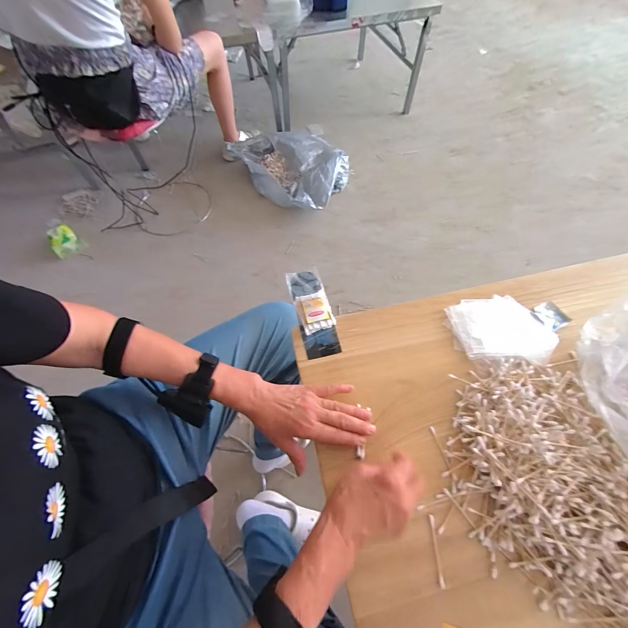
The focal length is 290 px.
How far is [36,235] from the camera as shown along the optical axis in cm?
121.5

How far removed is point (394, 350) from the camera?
0.488 meters

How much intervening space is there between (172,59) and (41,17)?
357 millimetres

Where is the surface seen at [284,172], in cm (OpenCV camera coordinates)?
(-14.1, -67.1, 135.8)

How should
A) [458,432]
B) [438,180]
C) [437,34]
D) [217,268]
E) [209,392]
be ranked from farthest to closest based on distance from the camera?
[437,34] > [438,180] > [217,268] > [458,432] > [209,392]

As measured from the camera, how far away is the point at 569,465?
37.3cm

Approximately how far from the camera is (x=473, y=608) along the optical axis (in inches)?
13.17

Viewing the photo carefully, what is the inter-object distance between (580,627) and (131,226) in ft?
5.463

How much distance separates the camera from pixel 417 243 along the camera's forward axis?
124.4 cm

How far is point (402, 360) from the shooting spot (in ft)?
1.570

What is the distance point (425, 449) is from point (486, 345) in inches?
7.91

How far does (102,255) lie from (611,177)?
2369 mm

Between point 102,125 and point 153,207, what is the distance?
0.460m

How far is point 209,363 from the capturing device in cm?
37.7

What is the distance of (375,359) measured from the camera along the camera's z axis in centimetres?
48.1

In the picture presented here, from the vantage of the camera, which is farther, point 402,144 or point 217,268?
point 402,144

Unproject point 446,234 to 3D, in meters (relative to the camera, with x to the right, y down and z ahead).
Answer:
(0.594, -0.354, 1.279)

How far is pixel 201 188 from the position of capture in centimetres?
142.1

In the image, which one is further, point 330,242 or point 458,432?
point 330,242

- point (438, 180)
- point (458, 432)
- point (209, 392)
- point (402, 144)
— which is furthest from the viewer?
point (402, 144)

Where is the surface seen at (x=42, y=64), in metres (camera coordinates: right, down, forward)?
(-0.713, -0.655, 0.750)

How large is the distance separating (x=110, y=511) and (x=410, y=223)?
133.7 cm

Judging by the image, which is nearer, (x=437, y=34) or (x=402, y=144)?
(x=402, y=144)
